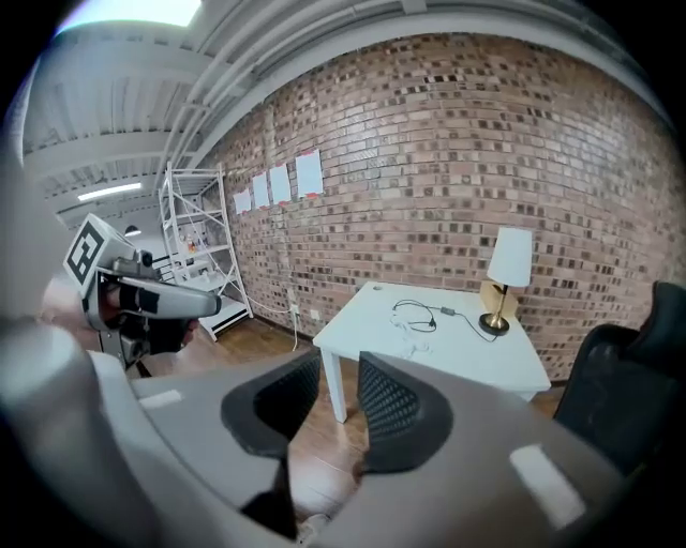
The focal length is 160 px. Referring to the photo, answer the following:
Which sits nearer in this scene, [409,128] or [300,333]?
[409,128]

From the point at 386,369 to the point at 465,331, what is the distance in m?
0.635

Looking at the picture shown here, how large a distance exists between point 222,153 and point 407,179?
2.058 metres

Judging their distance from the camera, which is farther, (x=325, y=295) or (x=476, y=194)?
(x=325, y=295)

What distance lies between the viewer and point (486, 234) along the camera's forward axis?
2.131 feet

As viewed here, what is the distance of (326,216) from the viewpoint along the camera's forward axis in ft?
3.426

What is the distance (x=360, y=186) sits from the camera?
87.9 centimetres

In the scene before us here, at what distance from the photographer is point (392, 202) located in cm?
82.8

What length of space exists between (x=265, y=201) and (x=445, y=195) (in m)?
1.333

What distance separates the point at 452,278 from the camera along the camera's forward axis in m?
0.797

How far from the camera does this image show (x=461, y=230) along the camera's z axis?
70.6 centimetres

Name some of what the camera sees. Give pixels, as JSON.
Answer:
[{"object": "lamp", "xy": [510, 267]}]

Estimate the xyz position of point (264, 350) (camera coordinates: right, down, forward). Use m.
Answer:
(-0.786, 0.797, 1.446)

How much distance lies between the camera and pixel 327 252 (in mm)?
1130

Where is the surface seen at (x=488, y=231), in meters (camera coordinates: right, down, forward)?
(0.735, -0.201, 0.640)

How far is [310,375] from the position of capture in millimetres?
92

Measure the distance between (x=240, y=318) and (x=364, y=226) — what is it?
1.949 meters

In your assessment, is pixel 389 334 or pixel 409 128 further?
pixel 409 128
